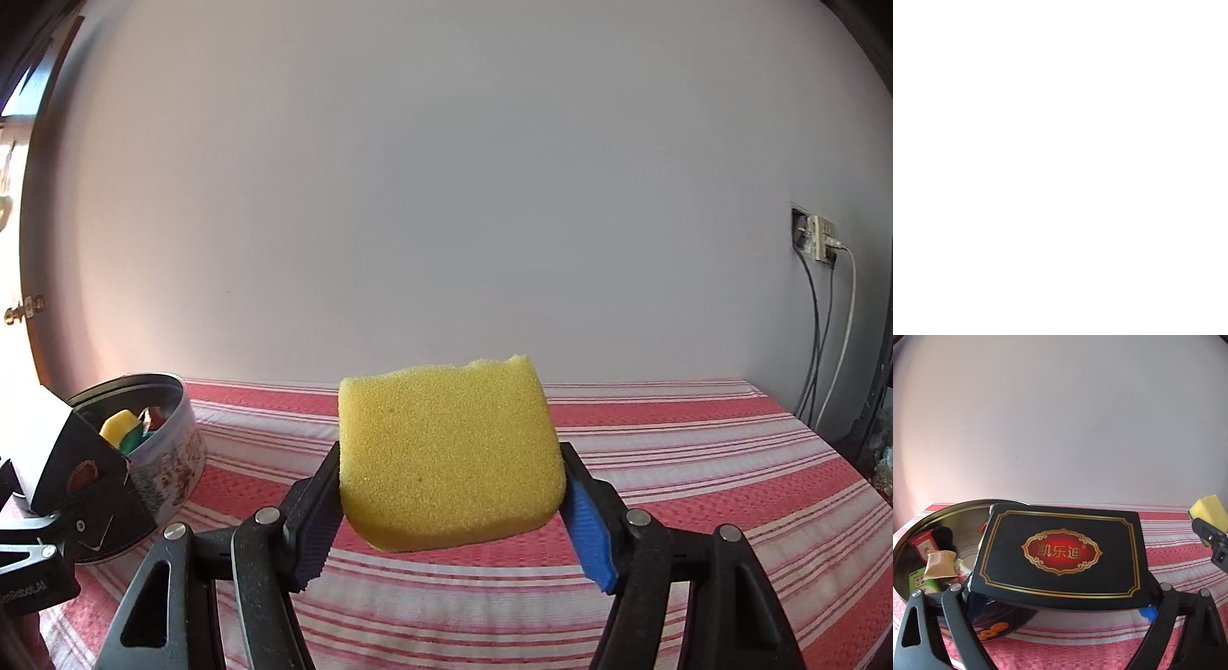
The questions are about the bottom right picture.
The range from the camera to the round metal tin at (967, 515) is 27.4 cm.
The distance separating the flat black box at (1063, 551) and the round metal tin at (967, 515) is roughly 27.3 cm.
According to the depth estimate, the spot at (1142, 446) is 38.8 cm from the camera.
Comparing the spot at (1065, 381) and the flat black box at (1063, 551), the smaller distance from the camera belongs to the flat black box at (1063, 551).
